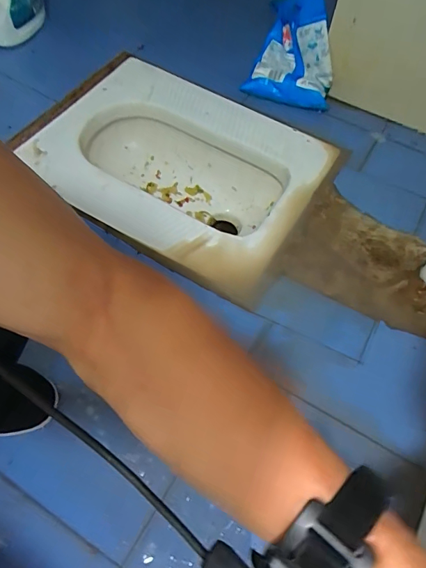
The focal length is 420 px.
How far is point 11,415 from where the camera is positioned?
21.85 inches

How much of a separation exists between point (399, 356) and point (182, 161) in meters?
0.647

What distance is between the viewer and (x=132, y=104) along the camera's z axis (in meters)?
0.976

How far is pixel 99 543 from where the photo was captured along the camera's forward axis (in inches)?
20.12

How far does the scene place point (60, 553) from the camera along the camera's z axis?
505 millimetres

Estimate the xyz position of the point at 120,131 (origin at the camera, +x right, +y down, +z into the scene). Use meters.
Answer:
(-0.218, -0.360, 0.993)

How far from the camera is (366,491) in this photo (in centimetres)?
20.3

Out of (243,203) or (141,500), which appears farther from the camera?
(243,203)

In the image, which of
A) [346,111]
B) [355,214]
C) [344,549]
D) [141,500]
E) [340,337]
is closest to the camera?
[344,549]

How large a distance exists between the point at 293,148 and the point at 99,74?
0.519 metres

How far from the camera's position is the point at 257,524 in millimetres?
214

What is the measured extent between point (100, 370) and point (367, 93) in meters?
1.210

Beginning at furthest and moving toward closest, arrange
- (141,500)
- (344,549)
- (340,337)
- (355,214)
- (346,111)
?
(346,111) → (355,214) → (340,337) → (141,500) → (344,549)

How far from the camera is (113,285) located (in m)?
0.244

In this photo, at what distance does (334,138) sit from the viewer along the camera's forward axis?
3.077 ft

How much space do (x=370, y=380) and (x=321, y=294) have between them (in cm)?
15.6

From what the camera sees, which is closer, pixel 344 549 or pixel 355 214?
pixel 344 549

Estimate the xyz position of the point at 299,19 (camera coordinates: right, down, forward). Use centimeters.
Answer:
(19.8, -60.5, 96.2)

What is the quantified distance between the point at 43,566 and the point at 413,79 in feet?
3.900

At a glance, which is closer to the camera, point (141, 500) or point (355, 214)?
point (141, 500)

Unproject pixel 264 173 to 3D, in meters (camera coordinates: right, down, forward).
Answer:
(0.111, -0.240, 0.913)

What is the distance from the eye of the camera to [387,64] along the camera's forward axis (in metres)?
1.031

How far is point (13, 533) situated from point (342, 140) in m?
0.921
